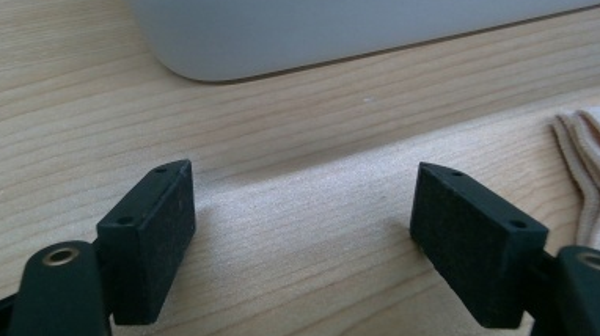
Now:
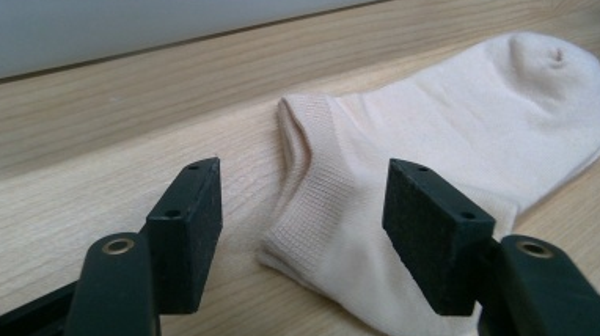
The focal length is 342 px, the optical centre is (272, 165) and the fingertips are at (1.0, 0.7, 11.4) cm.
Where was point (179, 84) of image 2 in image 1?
[431, 87]
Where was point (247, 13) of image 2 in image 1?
[505, 11]
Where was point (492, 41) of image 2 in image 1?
out of view
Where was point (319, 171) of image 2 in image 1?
out of view
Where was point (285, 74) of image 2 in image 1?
[547, 82]
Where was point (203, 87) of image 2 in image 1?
[457, 92]
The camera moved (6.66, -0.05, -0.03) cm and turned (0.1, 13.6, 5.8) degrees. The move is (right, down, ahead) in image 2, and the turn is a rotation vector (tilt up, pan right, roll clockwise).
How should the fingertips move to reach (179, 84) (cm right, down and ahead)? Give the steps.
Match in image 1: (431, 87)
Lens distortion: small
Corrected for the turn = (431, 87) rotated by (-0.1, -13.6, -5.8) degrees = (333, 83)
Disparity in x = 333 - 179 = 154 px
Pixels from centre = 333 - 272 = 61 px
Depth = (focal length * move right - pixels from centre * move ahead) / disparity = (342 * 6.66 - 61 * (-0.03)) / 154 = (2277.72 - (-1.83)) / 154 = 2279.55 / 154 = 14.8 cm
Right of the camera = (x - centre x) * depth / focal length = (179 - 272) * 14.8 / 342 = -4.0 cm
Down from the camera = (y - centre y) * depth / focal length = (84 - 165) * 14.8 / 342 = -3.5 cm
From the fingertips = (right, down, depth) - fingertips = (-4.0, -3.5, 14.8) - (1.0, 0.7, 11.4) = (-5.0, -4.2, 3.4) cm
If I closed now, would that point be between the fingertips? no
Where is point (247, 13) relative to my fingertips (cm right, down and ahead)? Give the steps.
Match in image 1: (505, 11)
Lens distortion: small
Corrected for the turn = (505, 11) rotated by (-0.1, -13.6, -5.8) degrees = (387, 13)
Disparity in x = 387 - 247 = 140 px
Pixels from centre = 387 - 272 = 115 px
Depth = (focal length * move right - pixels from centre * move ahead) / disparity = (342 * 6.66 - 115 * (-0.03)) / 140 = (2277.72 - (-3.45)) / 140 = 2281.17 / 140 = 16.3 cm
Right of the camera = (x - centre x) * depth / focal length = (247 - 272) * 16.3 / 342 = -1.2 cm
Down from the camera = (y - centre y) * depth / focal length = (13 - 165) * 16.3 / 342 = -7.2 cm
From the fingertips = (right, down, depth) - fingertips = (-1.2, -7.2, 16.3) - (1.0, 0.7, 11.4) = (-2.2, -7.9, 4.9) cm
If I closed now, would that point be between the fingertips? no
